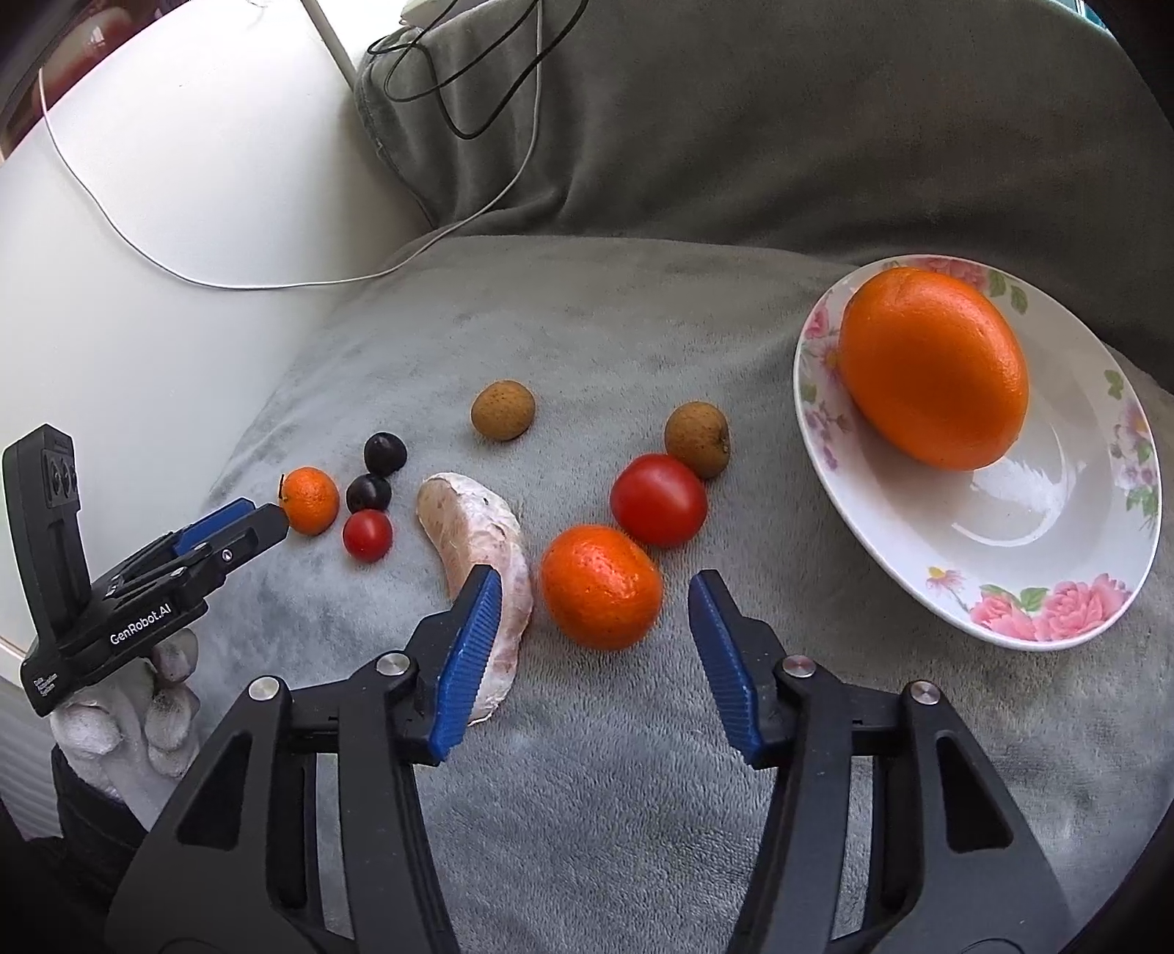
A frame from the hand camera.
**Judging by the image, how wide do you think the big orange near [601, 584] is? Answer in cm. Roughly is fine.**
4cm, roughly.

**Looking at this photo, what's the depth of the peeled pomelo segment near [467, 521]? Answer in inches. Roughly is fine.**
Estimated at 6in.

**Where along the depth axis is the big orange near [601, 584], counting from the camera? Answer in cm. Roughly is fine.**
Its depth is about 12cm.

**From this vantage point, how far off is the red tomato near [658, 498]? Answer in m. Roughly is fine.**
Its depth is about 0.14m.

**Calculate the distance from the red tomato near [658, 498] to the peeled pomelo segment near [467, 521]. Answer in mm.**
70mm or so.

